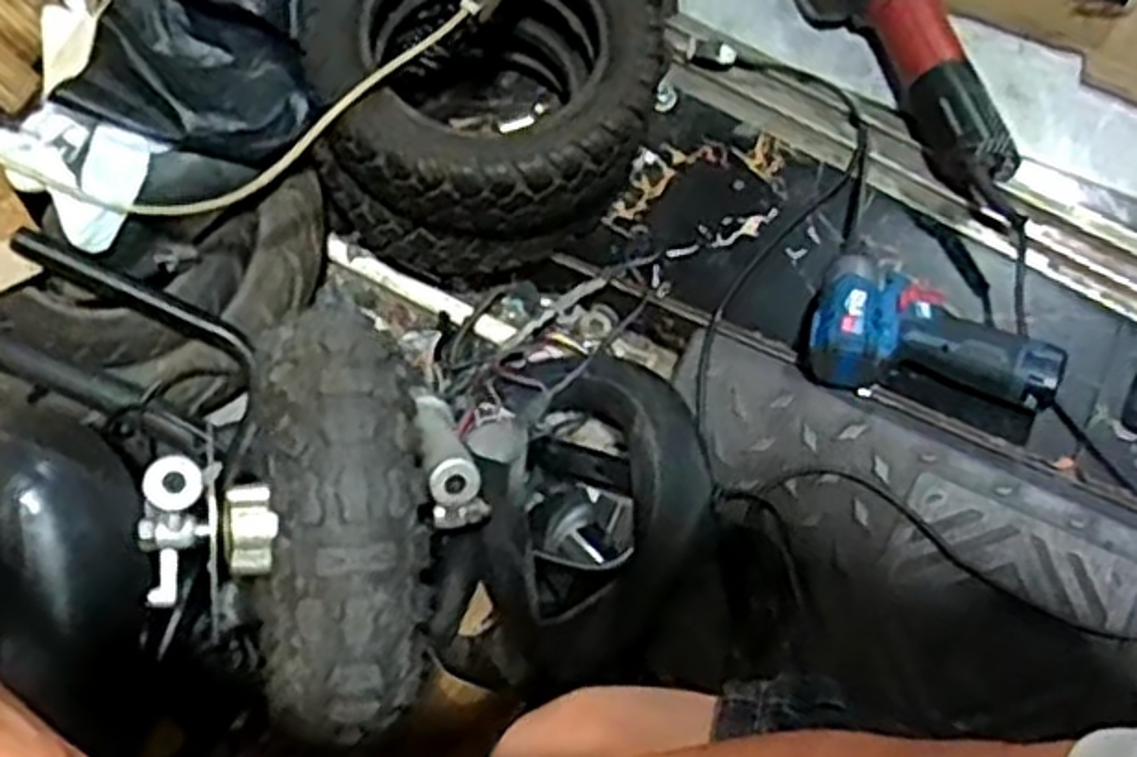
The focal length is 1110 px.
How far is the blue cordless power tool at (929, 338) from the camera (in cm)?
86.0
